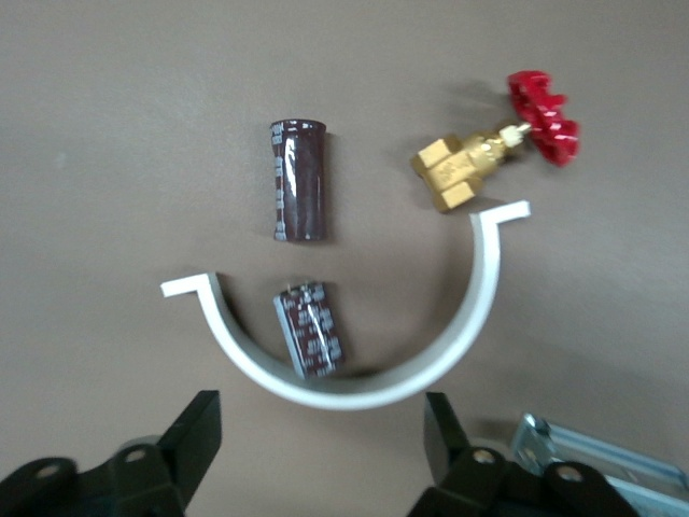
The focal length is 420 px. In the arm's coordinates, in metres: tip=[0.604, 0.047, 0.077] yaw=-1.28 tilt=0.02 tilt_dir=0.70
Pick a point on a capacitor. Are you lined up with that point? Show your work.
Capacitor: at (305, 315)
Where the gripper would land: (330, 370)
Offset right in the image ≈ -0.013 m
Offset up in the image ≈ 0.030 m
Image right, in the arm's axes = (cos(yaw), sin(yaw)) = (cos(-1.28), sin(-1.28)) = (0.287, -0.958)
Image up, in the arm's axes = (-sin(yaw), cos(yaw)) = (0.958, 0.287)
Move = offset right × image right + offset up × image up = -0.013 × (0.287, -0.958) + 0.030 × (0.958, 0.287) = (0.025, 0.021) m
Goal = tip + move = (0.604, 0.047) + (0.025, 0.021) = (0.629, 0.068) m
Distance to move = √(0.025² + 0.021²) = 0.033 m
Lined up (within 0.02 m)? 0.033 ≥ 0.02, so no
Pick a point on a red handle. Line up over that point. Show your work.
Red handle: at (553, 134)
Where the gripper would land: (330, 370)
Offset right in the image ≈ 0.108 m
Offset up in the image ≈ 0.118 m
Image right, in the arm's axes = (cos(yaw), sin(yaw)) = (cos(-1.28), sin(-1.28)) = (0.287, -0.958)
Image up, in the arm's axes = (-sin(yaw), cos(yaw)) = (0.958, 0.287)
Move = offset right × image right + offset up × image up = 0.108 × (0.287, -0.958) + 0.118 × (0.958, 0.287) = (0.144, -0.070) m
Goal = tip + move = (0.604, 0.047) + (0.144, -0.070) = (0.748, -0.023) m
Distance to move = √(0.144² + (-0.070)²) = 0.160 m
Already lined up (within 0.02 m)? 0.160 ≥ 0.02, so no
